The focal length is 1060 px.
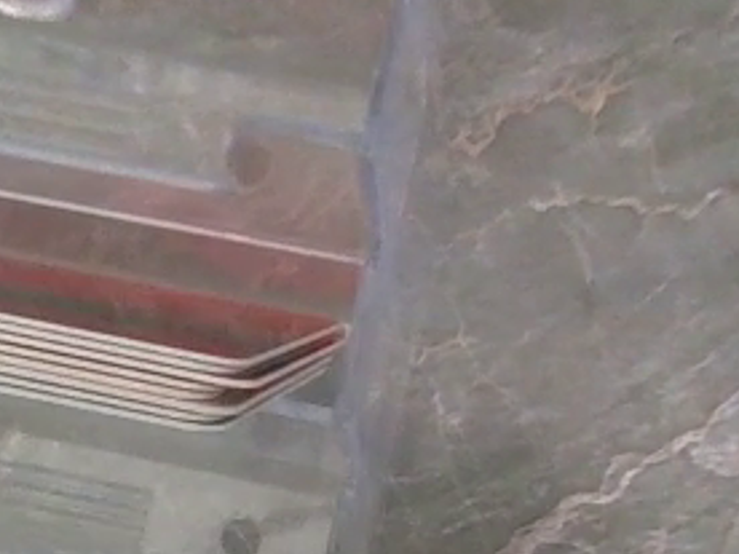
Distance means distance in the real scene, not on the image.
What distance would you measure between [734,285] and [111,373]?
12.0cm

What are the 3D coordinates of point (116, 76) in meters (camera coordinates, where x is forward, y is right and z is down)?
(0.210, -0.048, -0.038)

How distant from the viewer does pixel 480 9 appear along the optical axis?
205 mm

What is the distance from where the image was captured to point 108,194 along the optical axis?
0.20 meters

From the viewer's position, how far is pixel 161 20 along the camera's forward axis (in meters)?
0.21

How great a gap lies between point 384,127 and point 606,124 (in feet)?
0.14

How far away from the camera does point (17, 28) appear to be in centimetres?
21.4

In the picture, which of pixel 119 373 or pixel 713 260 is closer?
pixel 119 373

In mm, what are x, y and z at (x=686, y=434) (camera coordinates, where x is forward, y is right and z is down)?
(185, 57, 28)

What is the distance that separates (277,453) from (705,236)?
0.09 metres

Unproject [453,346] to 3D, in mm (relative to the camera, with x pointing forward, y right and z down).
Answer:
(192, 16, 13)

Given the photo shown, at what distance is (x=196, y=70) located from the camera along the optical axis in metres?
0.21

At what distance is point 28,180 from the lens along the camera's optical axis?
0.21 meters

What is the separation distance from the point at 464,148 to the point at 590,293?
0.04m

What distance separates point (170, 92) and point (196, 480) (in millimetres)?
74

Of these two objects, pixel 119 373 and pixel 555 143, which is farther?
pixel 555 143

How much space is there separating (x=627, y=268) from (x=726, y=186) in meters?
0.02

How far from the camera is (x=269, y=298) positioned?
0.20 meters

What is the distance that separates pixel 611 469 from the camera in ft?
0.61

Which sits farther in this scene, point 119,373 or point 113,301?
point 113,301

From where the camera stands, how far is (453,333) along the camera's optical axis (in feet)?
0.63
